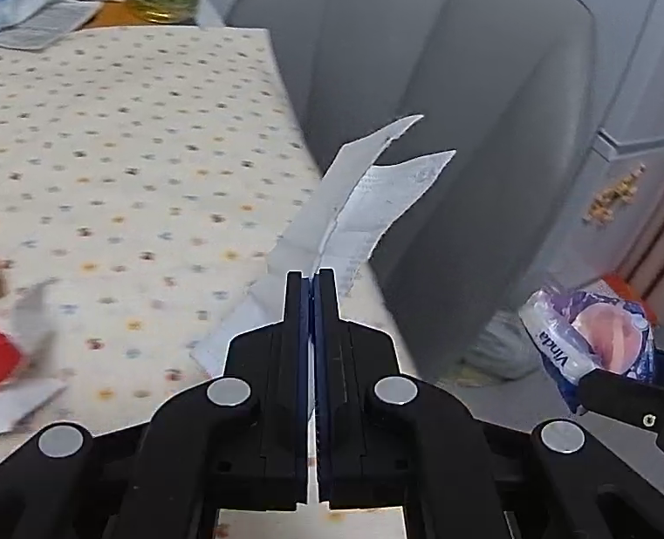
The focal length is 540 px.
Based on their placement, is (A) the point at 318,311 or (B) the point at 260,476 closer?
(B) the point at 260,476

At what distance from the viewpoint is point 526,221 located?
506mm

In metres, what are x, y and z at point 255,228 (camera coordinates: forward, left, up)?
(0.361, 0.052, 0.028)

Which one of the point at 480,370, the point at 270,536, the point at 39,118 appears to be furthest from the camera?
the point at 480,370

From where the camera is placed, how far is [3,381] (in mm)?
229

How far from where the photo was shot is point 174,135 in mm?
413

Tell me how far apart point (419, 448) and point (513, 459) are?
0.017 metres

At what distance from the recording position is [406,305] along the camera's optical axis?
67.5cm

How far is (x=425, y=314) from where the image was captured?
25.16 inches

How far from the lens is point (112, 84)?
0.441 m

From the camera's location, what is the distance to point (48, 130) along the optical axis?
1.234ft

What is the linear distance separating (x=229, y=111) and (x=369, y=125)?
0.818 feet

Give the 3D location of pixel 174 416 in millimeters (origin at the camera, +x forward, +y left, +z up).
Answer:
(76, 23, -23)

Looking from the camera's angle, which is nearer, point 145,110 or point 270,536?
point 270,536

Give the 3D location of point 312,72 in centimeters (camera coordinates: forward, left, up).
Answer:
(65.3, 2.4, 25.0)

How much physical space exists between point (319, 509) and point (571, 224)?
1.024 m

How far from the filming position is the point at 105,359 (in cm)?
26.4

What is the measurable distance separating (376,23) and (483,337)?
72.8 cm

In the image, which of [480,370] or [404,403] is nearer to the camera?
[404,403]

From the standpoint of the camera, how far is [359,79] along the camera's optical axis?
63.9 centimetres

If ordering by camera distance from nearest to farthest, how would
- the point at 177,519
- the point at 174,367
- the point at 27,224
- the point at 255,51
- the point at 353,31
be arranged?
the point at 177,519 → the point at 174,367 → the point at 27,224 → the point at 255,51 → the point at 353,31

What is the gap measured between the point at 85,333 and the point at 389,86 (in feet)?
1.604
